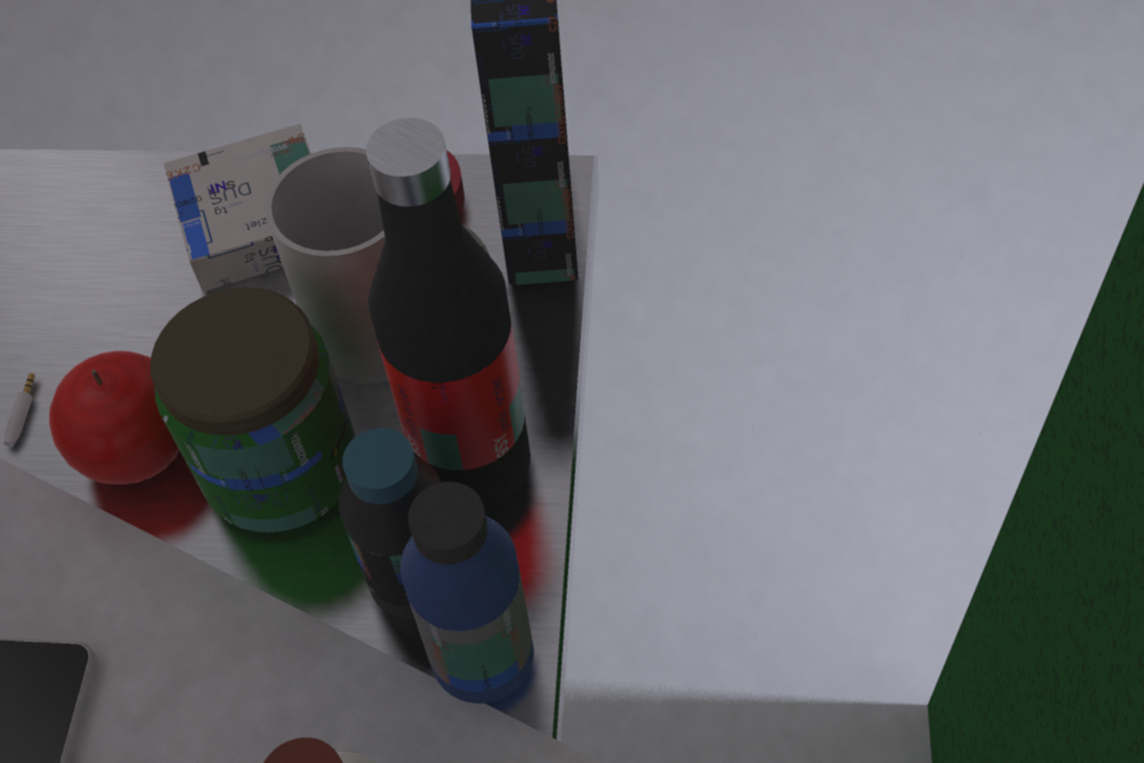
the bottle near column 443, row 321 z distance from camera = 597 mm.
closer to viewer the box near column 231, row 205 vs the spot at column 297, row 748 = The spot at column 297, row 748.
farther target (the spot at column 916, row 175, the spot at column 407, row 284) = The spot at column 916, row 175.
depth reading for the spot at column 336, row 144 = 2058 mm.
